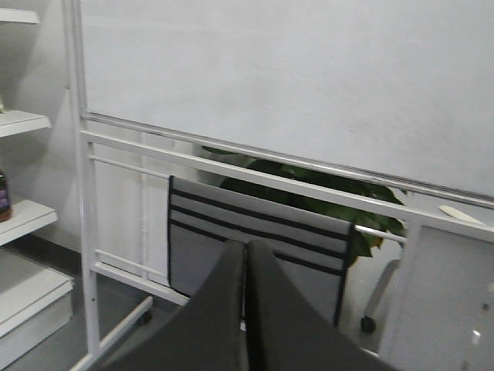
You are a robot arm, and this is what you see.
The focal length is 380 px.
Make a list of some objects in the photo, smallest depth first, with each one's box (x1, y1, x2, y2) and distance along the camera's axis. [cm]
- white panel: [81, 0, 494, 195]; 62.6 cm
- white panel: [384, 227, 494, 371]; 68.8 cm
- dark gray slatted panel: [168, 178, 353, 324]; 76.0 cm
- white metal frame: [64, 0, 494, 371]; 92.7 cm
- white shelf: [0, 8, 39, 24]; 105.8 cm
- white shelf: [0, 111, 51, 138]; 110.5 cm
- white shelf: [0, 197, 57, 246]; 120.8 cm
- white shelf: [0, 250, 73, 369]; 124.0 cm
- white panel: [95, 128, 143, 274]; 143.6 cm

